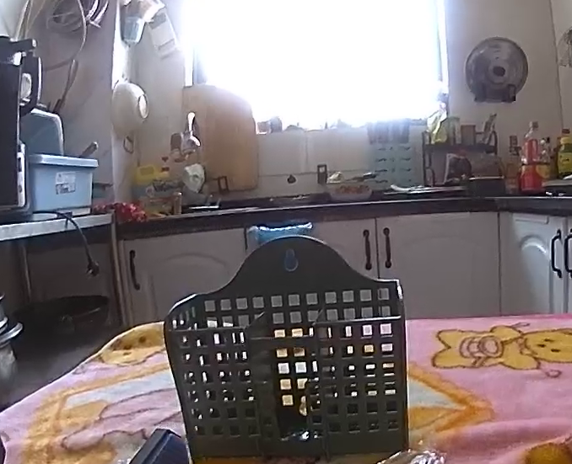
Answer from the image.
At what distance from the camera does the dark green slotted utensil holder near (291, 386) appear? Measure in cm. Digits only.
37.0

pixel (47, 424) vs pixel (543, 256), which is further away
pixel (543, 256)

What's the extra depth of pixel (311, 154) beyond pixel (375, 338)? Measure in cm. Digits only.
183.0

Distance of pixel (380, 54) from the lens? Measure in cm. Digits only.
222.9

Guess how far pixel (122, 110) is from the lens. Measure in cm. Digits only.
194.2

